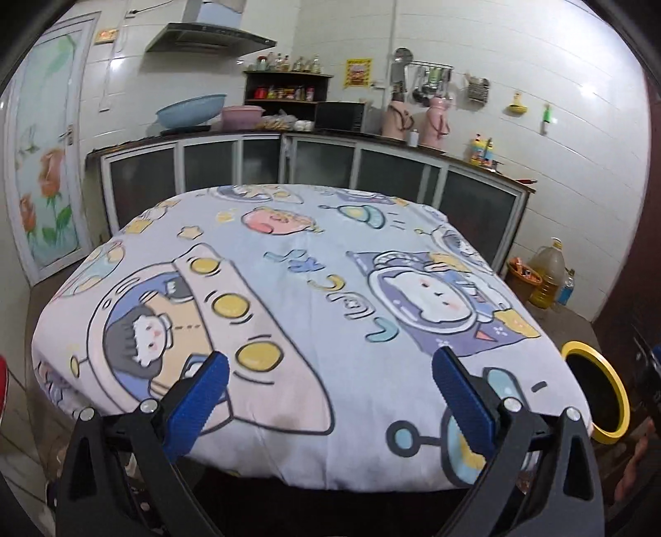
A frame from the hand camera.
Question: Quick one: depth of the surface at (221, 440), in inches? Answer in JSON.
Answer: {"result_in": 6.1}

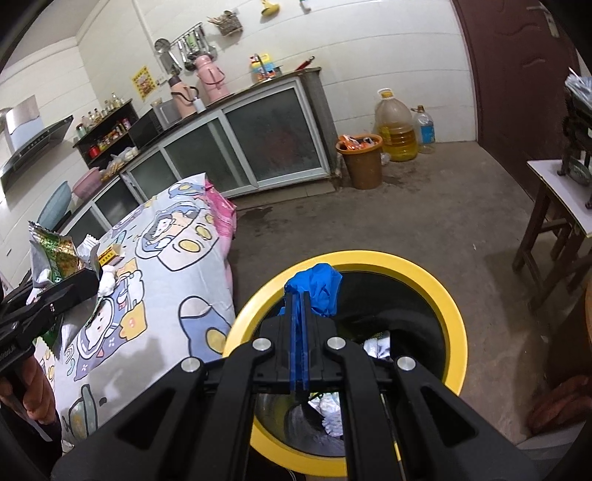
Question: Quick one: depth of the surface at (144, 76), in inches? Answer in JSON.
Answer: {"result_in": 53.9}

